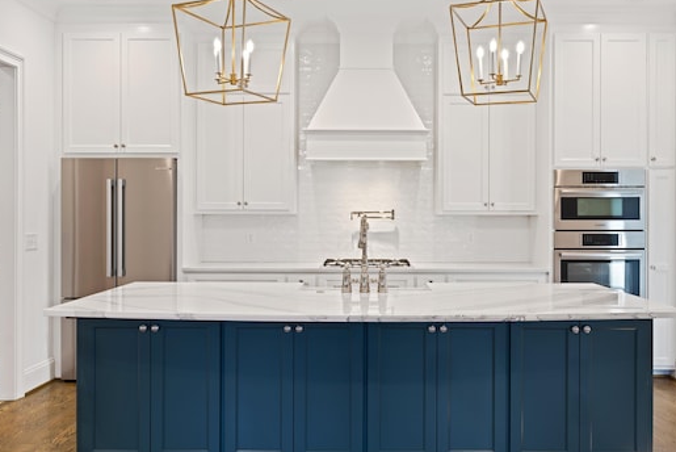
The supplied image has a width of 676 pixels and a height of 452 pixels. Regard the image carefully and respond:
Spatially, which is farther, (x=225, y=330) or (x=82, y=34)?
(x=82, y=34)

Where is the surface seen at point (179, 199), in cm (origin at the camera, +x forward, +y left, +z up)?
(515, 128, 22)

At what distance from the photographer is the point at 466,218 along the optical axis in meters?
5.71

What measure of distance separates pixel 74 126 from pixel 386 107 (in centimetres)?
256

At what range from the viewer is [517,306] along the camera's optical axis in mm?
2989

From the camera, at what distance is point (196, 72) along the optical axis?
5.47 m

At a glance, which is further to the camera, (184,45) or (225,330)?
(184,45)

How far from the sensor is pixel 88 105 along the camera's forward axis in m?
5.22

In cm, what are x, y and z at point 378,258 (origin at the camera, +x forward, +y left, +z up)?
(575, -37, -29)

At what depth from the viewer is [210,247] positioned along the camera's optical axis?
19.1 feet

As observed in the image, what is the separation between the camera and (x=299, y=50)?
5.65 metres

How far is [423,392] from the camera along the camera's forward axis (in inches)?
119

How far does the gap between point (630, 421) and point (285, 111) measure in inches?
144

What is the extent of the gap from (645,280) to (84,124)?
4721 mm

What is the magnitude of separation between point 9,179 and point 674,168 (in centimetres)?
514

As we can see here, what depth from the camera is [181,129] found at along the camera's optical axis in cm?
520

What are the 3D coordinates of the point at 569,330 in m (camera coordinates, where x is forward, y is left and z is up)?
(3.01, -1.12, -0.51)

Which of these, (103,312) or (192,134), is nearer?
(103,312)

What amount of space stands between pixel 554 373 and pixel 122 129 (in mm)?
3872

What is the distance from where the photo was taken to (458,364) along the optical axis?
9.93 feet

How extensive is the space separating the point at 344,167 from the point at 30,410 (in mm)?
3111
